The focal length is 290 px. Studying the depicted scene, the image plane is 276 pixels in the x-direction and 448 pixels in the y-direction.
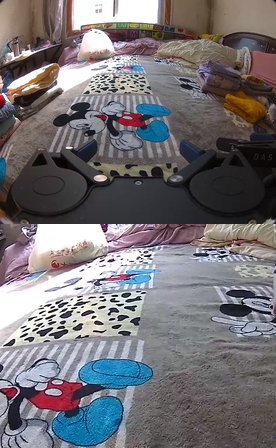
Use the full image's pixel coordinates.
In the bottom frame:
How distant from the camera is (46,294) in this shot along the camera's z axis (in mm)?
887

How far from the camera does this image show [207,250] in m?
1.126

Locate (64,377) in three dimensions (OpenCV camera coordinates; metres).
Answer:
(-0.112, 0.061, 0.430)

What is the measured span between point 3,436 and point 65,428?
0.087 m

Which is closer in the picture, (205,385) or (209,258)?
(205,385)

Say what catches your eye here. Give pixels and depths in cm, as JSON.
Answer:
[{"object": "grey cartoon-mouse blanket", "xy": [199, 363], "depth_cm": 41.7}]

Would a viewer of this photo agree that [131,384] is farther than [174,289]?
No

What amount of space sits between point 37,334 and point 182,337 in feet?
1.005

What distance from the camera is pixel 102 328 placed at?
565 mm

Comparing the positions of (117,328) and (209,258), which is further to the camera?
(209,258)

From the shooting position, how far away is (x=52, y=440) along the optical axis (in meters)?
0.316

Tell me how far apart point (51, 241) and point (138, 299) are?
2.577ft

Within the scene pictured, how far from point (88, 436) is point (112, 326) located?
28.1 centimetres

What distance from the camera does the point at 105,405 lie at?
14.23 inches

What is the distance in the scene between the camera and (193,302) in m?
0.625

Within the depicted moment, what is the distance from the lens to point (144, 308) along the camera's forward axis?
2.036 feet

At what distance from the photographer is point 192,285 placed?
737 mm

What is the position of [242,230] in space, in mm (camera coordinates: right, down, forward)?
(401, -433, 1055)
